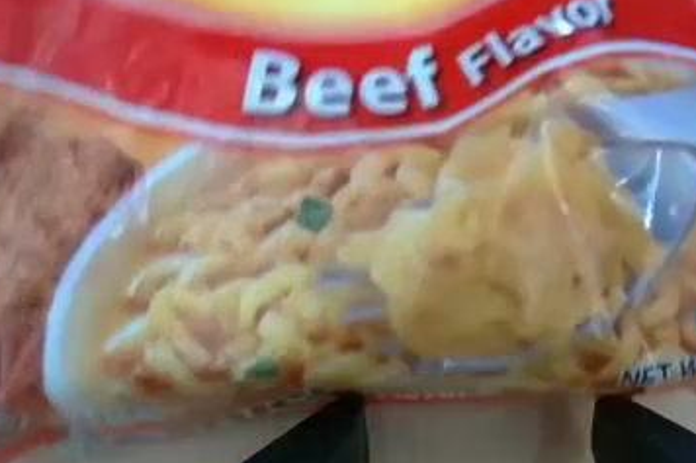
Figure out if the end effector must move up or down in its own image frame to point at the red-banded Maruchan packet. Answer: Up, in its own frame.
